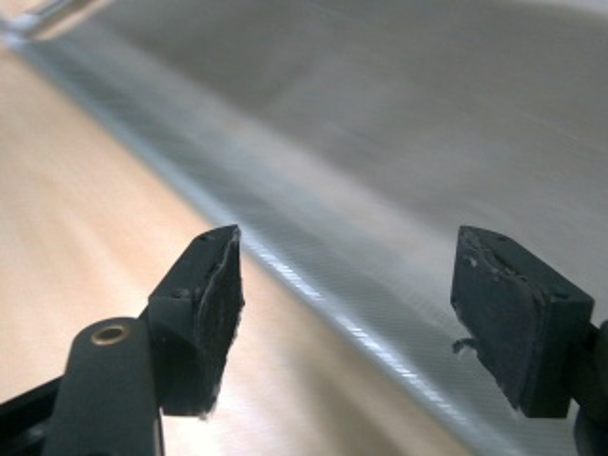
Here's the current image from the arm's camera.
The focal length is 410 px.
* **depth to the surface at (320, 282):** 0.142 meters
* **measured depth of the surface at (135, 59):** 0.250 meters
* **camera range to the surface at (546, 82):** 0.166 meters
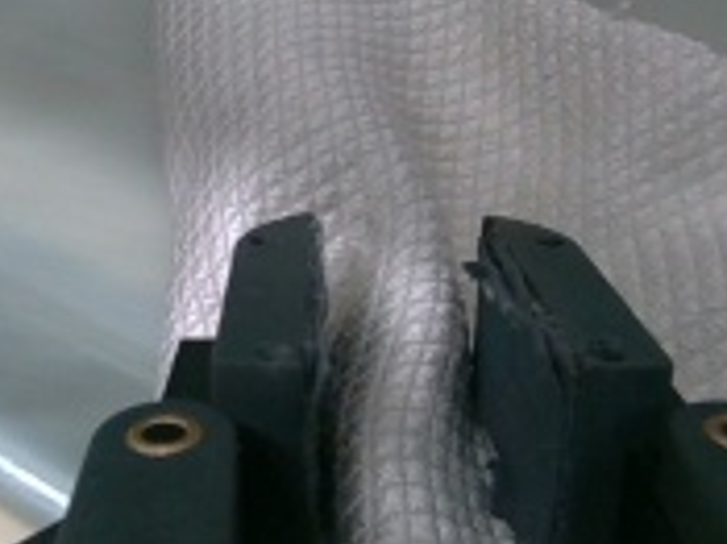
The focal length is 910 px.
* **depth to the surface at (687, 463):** 0.068 meters
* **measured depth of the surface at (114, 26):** 0.167 meters
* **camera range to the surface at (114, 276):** 0.133 meters
